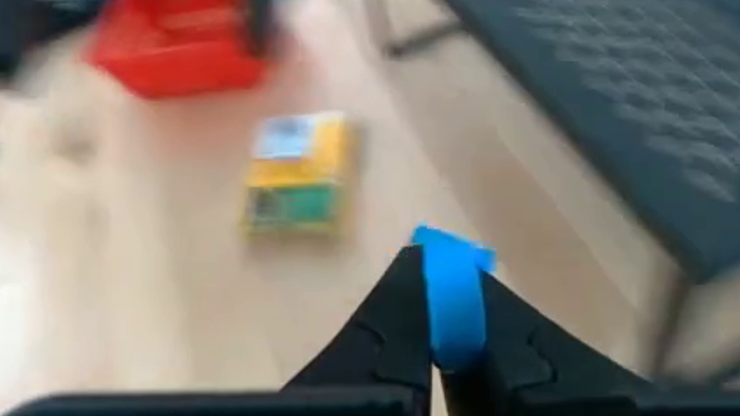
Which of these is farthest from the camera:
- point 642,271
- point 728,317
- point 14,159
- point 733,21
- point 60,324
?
point 14,159

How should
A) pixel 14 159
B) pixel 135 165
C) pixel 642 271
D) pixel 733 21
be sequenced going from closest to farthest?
pixel 733 21, pixel 642 271, pixel 135 165, pixel 14 159

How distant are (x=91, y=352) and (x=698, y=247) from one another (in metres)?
0.349

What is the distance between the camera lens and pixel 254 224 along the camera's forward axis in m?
0.381

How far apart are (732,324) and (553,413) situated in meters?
0.280

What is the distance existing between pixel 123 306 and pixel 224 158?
0.128 metres

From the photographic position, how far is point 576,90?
0.189 meters

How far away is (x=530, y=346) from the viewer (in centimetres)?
6.8

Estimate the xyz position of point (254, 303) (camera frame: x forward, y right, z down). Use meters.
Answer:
(0.356, -0.071, 0.058)

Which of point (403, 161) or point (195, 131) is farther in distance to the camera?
point (195, 131)

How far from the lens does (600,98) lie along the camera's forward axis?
18.4 centimetres

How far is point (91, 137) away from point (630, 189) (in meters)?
0.459

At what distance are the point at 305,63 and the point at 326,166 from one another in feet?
0.432

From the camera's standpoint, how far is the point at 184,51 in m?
0.444

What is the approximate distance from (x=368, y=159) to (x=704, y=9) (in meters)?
0.240

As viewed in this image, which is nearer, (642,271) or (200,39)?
(642,271)

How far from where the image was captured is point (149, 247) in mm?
403

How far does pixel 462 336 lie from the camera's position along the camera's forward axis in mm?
78

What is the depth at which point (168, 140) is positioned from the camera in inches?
18.27

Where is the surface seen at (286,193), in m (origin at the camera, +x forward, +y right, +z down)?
(0.386, -0.057, -0.011)

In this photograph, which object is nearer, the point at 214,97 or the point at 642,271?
the point at 642,271

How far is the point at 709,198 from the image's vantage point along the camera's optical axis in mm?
155

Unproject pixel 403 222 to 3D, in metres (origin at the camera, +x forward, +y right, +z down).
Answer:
(0.362, 0.021, 0.009)
